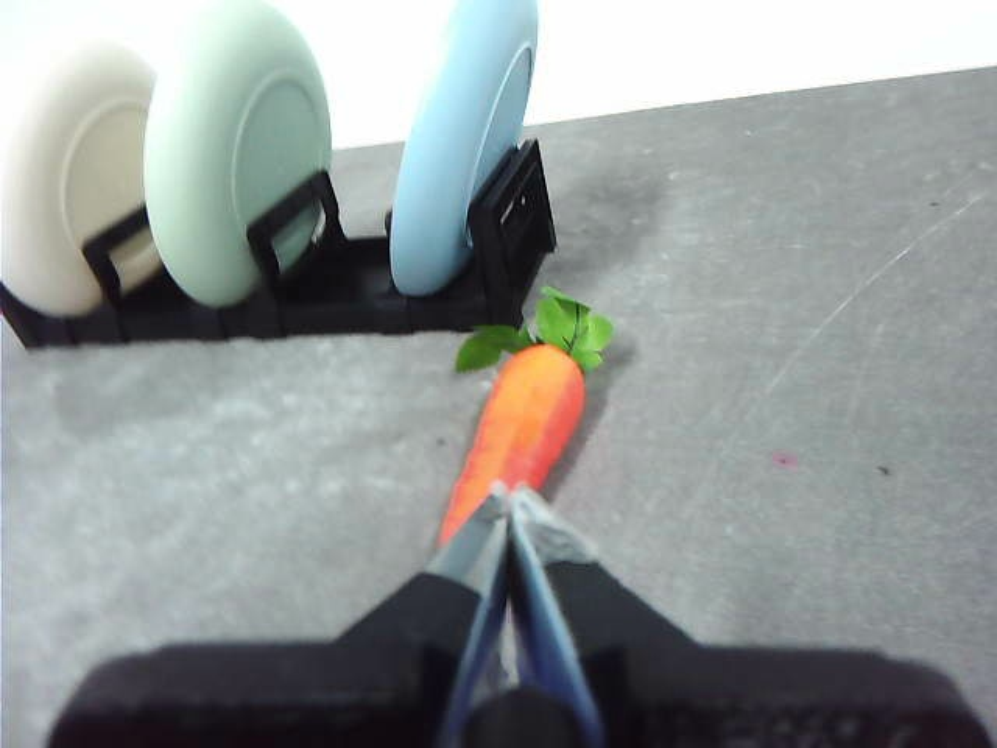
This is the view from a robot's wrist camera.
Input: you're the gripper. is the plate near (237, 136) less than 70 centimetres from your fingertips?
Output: yes
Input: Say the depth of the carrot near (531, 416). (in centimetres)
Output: roughly 30.2 centimetres
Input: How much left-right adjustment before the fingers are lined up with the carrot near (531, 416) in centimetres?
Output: right 1.0 centimetres
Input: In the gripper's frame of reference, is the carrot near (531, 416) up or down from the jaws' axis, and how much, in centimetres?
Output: down 5.5 centimetres
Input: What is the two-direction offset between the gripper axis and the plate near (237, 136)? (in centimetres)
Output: left 15.4 centimetres, then up 5.2 centimetres
